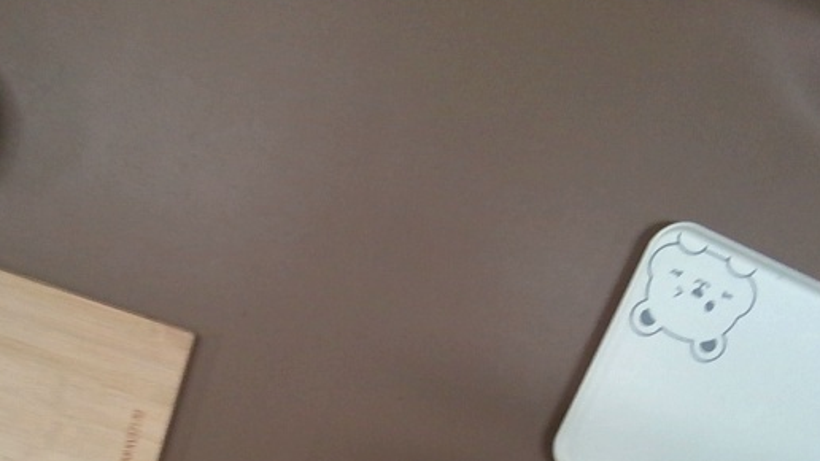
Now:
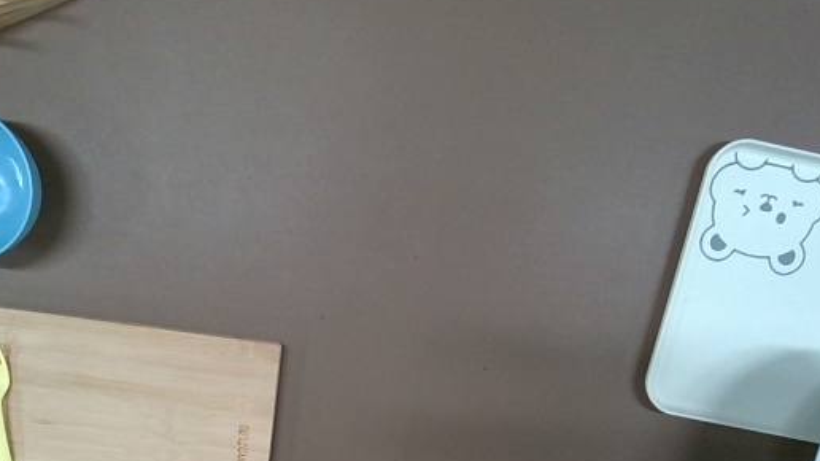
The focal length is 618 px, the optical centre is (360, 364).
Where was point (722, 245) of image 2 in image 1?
[650, 321]
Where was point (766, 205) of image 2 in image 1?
[698, 291]
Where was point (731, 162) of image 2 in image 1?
[673, 243]
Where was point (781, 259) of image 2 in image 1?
[702, 346]
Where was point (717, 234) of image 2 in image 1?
[648, 309]
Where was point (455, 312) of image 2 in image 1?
[379, 335]
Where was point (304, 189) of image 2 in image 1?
[248, 180]
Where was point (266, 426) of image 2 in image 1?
[162, 416]
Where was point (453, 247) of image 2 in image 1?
[390, 269]
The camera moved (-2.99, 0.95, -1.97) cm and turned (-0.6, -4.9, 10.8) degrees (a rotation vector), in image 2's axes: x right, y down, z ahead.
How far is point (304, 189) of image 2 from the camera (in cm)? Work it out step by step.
Same point in image 1: (248, 180)
Lens distortion: small
With the camera's turn undone = (248, 180) rotated by (0.6, 4.9, -10.8) degrees = (269, 195)
Shift in x = 269 - 304 = -35 px
Pixels from centre = 269 - 360 = -91 px
Depth = (focal length * move right - pixels from centre * move ahead) / shift = (618 * (-2.99) - (-91) * (-1.97)) / (-35) = (-1847.82 - 179.27) / (-35) = -2027.09 / (-35) = 57.9 cm
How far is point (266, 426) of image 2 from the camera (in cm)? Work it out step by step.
Same point in image 1: (162, 416)
Lens distortion: small
With the camera's turn undone = (162, 416) rotated by (0.6, 4.9, -10.8) degrees = (231, 439)
Shift in x = 231 - 266 = -35 px
Pixels from centre = 231 - 360 = -129 px
Depth = (focal length * move right - pixels from centre * move ahead) / shift = (618 * (-2.99) - (-129) * (-1.97)) / (-35) = (-1847.82 - 254.13) / (-35) = -2101.95 / (-35) = 60.1 cm
